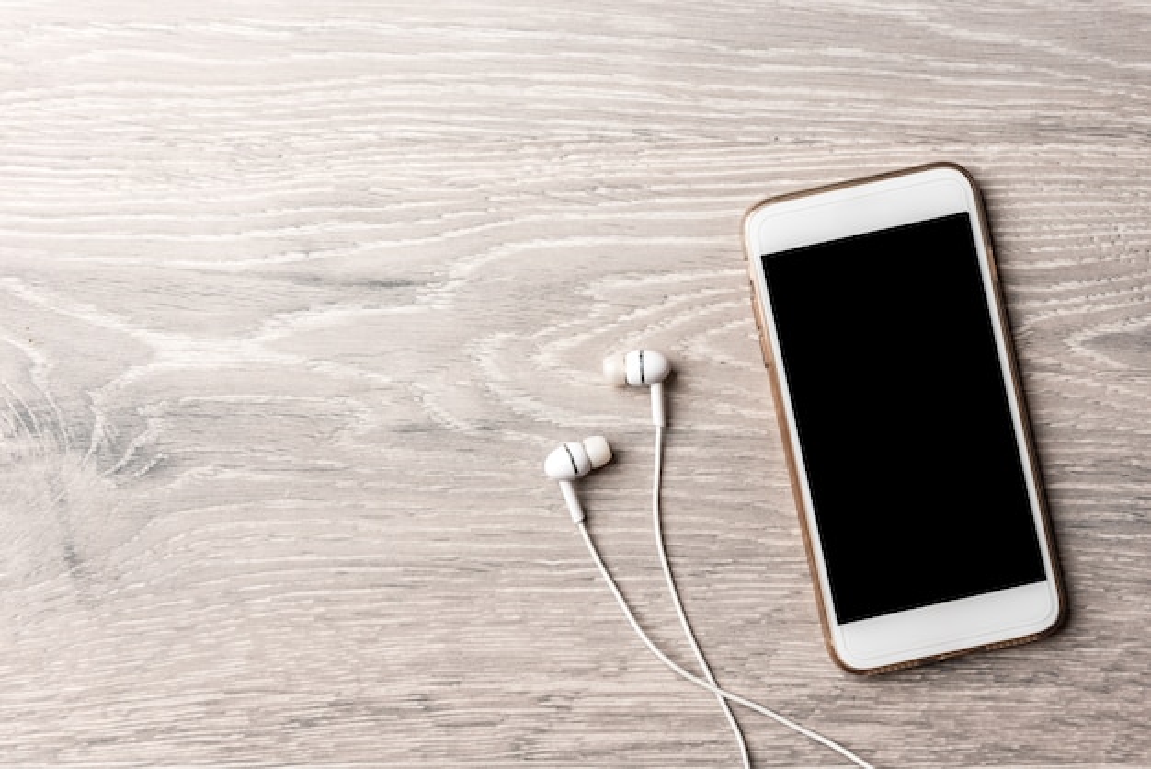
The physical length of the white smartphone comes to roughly 139 millimetres.
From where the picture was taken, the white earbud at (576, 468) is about 477 millimetres away.
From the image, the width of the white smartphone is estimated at 69 millimetres.
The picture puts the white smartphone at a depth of 479 millimetres.
